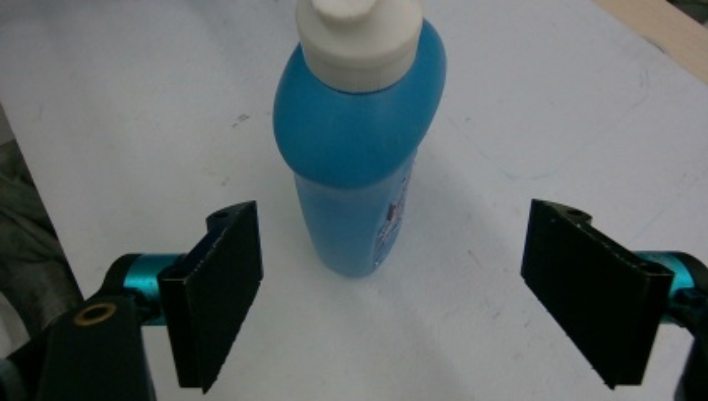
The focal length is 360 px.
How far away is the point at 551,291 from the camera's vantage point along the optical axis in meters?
0.093

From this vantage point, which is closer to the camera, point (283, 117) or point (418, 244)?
point (283, 117)

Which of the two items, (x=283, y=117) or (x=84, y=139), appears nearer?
(x=283, y=117)

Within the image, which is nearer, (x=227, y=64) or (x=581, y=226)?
(x=581, y=226)

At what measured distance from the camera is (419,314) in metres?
0.245

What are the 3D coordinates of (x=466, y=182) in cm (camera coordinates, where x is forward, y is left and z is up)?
(28.0, -8.7, 1.3)

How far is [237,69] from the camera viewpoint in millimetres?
322

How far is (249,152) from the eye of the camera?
291 mm

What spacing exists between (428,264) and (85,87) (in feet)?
1.078

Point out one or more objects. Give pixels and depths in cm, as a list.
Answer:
- bottle (359,157): 10.9 cm

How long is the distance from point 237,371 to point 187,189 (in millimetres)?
138

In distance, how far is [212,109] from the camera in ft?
1.006

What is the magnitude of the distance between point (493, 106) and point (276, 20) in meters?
0.215

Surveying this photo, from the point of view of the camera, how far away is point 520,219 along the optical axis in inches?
10.60

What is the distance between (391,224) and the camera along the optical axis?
184 millimetres

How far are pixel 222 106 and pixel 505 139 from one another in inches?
9.31

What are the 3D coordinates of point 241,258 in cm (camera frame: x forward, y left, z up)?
(8.9, 2.7, -1.4)

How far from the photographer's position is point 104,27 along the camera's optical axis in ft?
1.122
